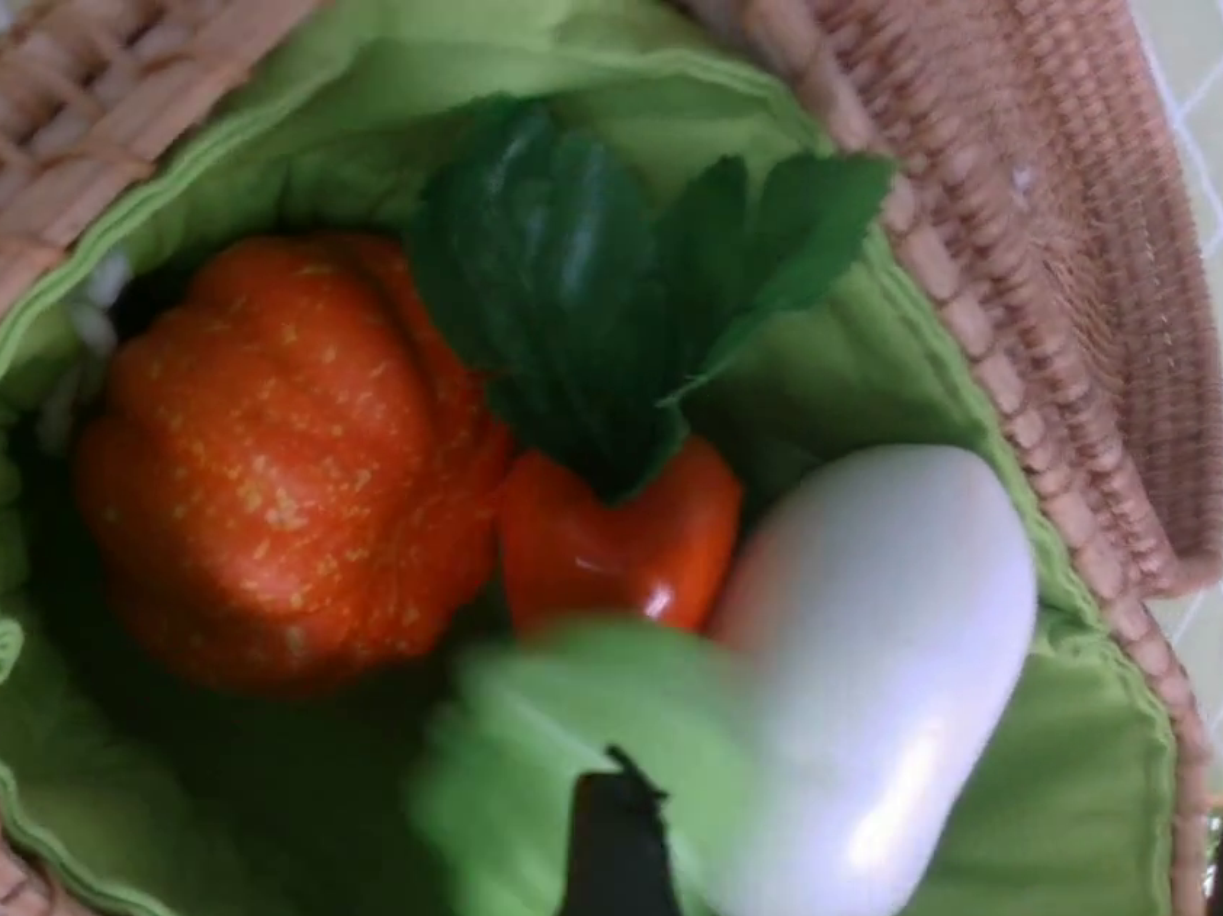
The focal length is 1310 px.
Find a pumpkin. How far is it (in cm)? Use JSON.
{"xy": [289, 452], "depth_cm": 19.3}
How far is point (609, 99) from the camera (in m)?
0.186
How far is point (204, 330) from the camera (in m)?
0.199
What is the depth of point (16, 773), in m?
0.141
